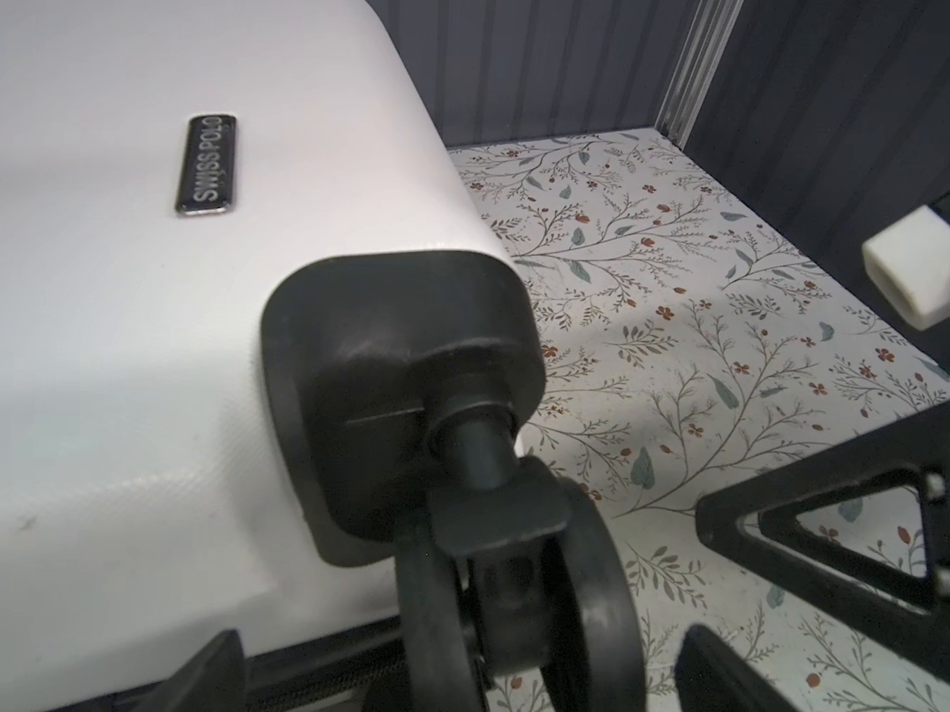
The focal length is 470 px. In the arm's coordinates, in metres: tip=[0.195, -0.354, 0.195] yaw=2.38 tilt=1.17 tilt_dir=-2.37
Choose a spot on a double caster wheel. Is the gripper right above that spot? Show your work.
Double caster wheel: pixel (514, 604)
Going straight down, the gripper lands at: (456, 658)
Gap right in the picture ≈ 0.013 m
Gap up in the picture ≈ 0.011 m
Picture right, in the arm's axes = (cos(yaw), sin(yaw)) = (cos(2.38), sin(2.38)) = (-0.724, 0.690)
Picture up, in the arm's axes = (-sin(yaw), cos(yaw)) = (-0.690, -0.724)
Move = gap right × picture right + gap up × picture up = 0.013 × (-0.724, 0.690) + 0.011 × (-0.690, -0.724) = (-0.017, 0.001) m
Goal = tip + move = (0.195, -0.354) + (-0.017, 0.001) = (0.178, -0.353) m
Distance to move = √((-0.017)² + 0.001²) = 0.017 m
Lined up (within 0.02 m)? 0.017 < 0.02, so yes
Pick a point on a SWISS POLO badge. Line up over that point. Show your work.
SWISS POLO badge: pixel (207, 165)
Going straight down, the gripper lands at: (456, 658)
Gap right in the picture ≈ -0.076 m
Gap up in the picture ≈ 0.114 m
Picture right, in the arm's axes = (cos(yaw), sin(yaw)) = (cos(2.38), sin(2.38)) = (-0.724, 0.690)
Picture up, in the arm's axes = (-sin(yaw), cos(yaw)) = (-0.690, -0.724)
Move = gap right × picture right + gap up × picture up = -0.076 × (-0.724, 0.690) + 0.114 × (-0.690, -0.724) = (-0.024, -0.135) m
Goal = tip + move = (0.195, -0.354) + (-0.024, -0.135) = (0.171, -0.489) m
Distance to move = √((-0.024)² + (-0.135)²) = 0.137 m
Lined up before moving (within 0.02 m)? 0.137 ≥ 0.02, so no
